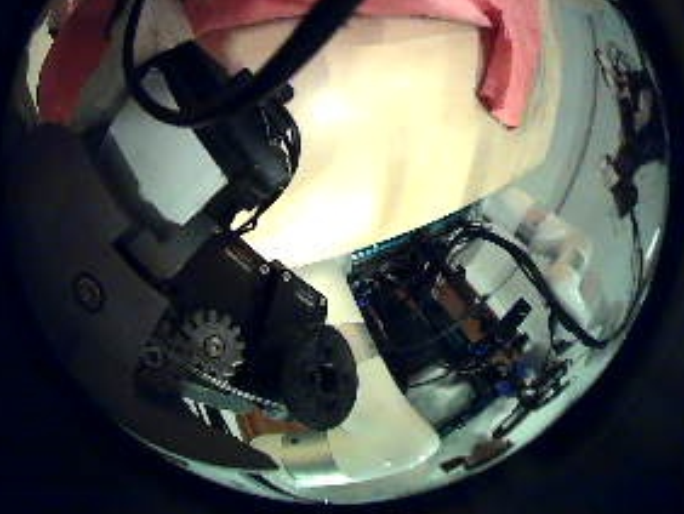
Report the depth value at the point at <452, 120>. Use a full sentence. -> The point at <452, 120> lies at roughly 13.1cm from the camera.
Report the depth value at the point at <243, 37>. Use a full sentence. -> The point at <243, 37> lies at roughly 4.0cm from the camera.
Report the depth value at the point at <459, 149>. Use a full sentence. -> The point at <459, 149> lies at roughly 16.7cm from the camera.
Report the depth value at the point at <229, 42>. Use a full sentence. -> The point at <229, 42> lies at roughly 4.0cm from the camera.
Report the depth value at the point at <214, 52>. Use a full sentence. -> The point at <214, 52> lies at roughly 4.1cm from the camera.
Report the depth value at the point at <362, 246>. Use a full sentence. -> The point at <362, 246> lies at roughly 23.5cm from the camera.
